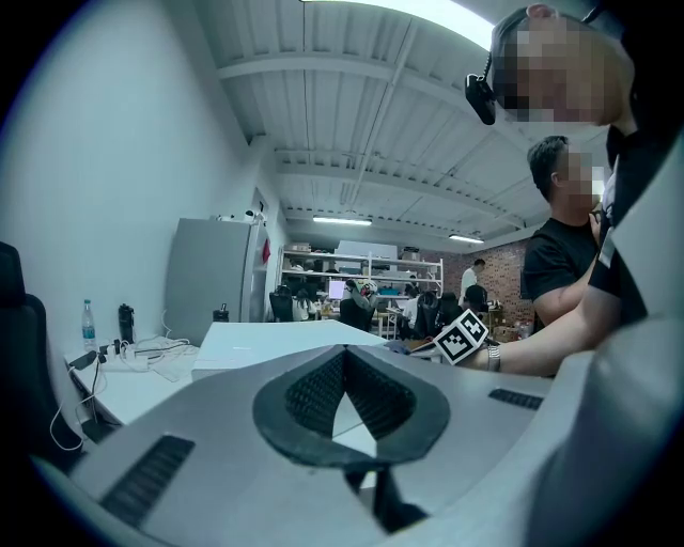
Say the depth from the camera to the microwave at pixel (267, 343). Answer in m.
about 0.34 m
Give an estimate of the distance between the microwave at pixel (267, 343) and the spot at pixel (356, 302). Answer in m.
about 1.38 m
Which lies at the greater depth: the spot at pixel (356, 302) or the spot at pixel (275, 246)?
the spot at pixel (275, 246)
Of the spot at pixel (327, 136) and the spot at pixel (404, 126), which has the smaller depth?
the spot at pixel (404, 126)
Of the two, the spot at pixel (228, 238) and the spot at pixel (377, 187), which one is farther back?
the spot at pixel (377, 187)
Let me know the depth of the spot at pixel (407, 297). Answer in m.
about 3.28 m
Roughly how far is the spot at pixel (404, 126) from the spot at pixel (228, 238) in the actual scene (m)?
about 2.01 m
